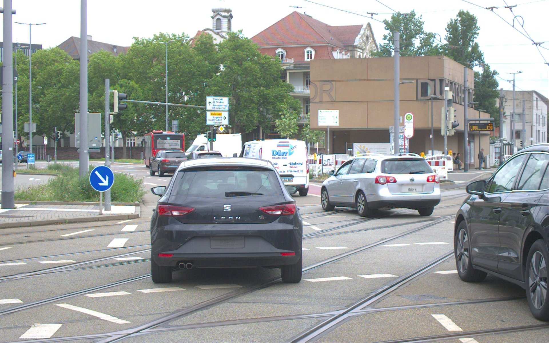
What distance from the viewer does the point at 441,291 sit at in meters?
10.8

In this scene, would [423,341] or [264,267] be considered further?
[264,267]

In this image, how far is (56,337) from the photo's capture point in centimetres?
807

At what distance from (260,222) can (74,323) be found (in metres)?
2.39

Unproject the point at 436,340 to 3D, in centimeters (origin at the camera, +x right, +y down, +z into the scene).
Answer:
(134, 140, 799)

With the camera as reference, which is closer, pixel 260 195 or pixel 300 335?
pixel 300 335

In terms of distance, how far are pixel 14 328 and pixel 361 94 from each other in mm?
57771

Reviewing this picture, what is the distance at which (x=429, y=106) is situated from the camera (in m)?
63.7

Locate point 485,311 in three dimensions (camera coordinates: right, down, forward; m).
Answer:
(2.02, 1.36, 9.33)

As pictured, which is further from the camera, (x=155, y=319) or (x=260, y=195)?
(x=260, y=195)

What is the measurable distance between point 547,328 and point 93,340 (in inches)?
153

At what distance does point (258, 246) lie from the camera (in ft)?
32.9

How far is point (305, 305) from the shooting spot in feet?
32.1

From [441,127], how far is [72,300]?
49.7 m

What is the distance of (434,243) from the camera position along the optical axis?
52.6 feet

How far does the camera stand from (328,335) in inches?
324

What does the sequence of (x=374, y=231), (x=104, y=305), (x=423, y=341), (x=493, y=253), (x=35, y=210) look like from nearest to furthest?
(x=423, y=341), (x=104, y=305), (x=493, y=253), (x=374, y=231), (x=35, y=210)

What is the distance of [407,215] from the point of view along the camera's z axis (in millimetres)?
23049

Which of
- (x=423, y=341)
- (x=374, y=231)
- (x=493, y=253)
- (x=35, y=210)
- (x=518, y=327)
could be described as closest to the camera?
(x=423, y=341)

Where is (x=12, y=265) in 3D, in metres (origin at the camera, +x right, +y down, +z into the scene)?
(-3.44, 1.28, 12.95)

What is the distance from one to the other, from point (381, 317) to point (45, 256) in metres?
6.72

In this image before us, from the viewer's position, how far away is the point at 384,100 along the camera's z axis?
64.8 m

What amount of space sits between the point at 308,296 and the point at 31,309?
2828 mm
